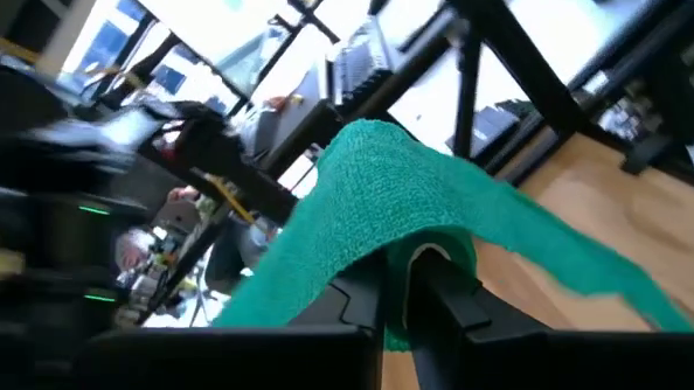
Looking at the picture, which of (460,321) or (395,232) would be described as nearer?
(460,321)

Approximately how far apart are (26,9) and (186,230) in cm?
200.1

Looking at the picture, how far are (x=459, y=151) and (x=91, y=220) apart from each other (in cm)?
41.8

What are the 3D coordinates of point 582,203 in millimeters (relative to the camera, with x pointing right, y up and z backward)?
(302, -11, -474)

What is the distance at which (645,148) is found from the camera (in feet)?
1.512

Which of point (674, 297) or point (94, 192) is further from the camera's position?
point (674, 297)

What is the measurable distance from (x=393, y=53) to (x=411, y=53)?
0.094 meters

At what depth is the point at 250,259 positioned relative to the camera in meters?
2.407

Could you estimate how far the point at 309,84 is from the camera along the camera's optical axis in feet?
3.497

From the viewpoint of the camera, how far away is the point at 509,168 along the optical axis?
59.0 cm

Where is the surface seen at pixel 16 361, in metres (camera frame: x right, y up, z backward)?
(-0.173, -0.087, -0.200)

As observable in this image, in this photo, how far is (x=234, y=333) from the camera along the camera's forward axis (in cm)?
3.6

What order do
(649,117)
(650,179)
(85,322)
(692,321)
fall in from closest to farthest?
(85,322) → (692,321) → (650,179) → (649,117)

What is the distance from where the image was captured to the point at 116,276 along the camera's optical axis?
249 millimetres

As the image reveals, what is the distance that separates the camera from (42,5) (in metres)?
2.606

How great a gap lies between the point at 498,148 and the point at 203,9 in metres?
0.710

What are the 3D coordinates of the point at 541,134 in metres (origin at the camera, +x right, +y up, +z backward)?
(0.301, 0.093, -0.573)

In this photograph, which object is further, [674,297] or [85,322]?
[674,297]

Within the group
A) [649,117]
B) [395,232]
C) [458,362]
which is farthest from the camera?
[649,117]

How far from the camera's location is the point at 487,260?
0.538 meters

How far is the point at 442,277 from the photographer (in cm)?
7.8

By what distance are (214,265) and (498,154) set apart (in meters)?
2.169

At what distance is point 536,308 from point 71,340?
45.0 cm
